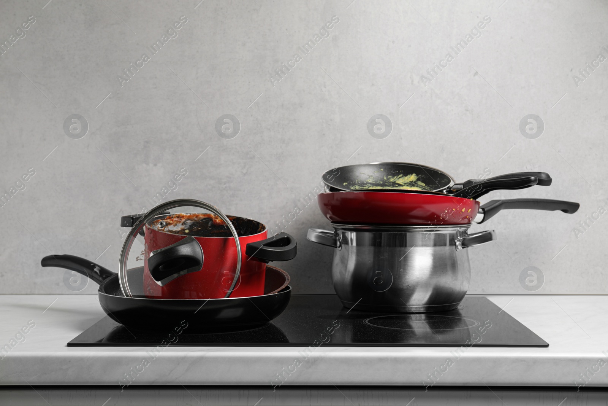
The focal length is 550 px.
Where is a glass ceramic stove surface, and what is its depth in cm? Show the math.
Position in the image: (345, 327)
Edges: (71, 342), (545, 342)
Span in pixels = 545 − 71 = 474 px
Real span ≈ 60.9 cm
Depth = focal length × real span ÷ span in pixels = 550 × 60.9 ÷ 474 = 70.7 cm
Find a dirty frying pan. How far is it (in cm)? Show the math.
Position in the image: (179, 308)
Edges: (41, 264), (281, 311)
Span in pixels = √((281 − 41)² + (311 − 264)²) = 245 px
Real span ≈ 30.6 cm
Depth = focal length × real span ÷ span in pixels = 550 × 30.6 ÷ 245 = 68.7 cm
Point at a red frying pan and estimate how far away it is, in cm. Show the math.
Position in the image: (422, 207)
Edges: (319, 206), (577, 207)
Span in pixels = √((577 − 319)² + (207 − 206)²) = 258 px
Real span ≈ 37.9 cm
Depth = focal length × real span ÷ span in pixels = 550 × 37.9 ÷ 258 = 80.8 cm
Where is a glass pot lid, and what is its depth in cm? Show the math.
Position in the image: (179, 252)
Edges: (120, 258), (240, 246)
Span in pixels = √((240 − 120)² + (258 − 246)²) = 121 px
Real span ≈ 16.0 cm
Depth = focal length × real span ÷ span in pixels = 550 × 16.0 ÷ 121 = 72.7 cm
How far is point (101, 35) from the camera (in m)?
1.003
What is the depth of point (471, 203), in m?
0.810
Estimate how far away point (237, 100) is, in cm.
100.5
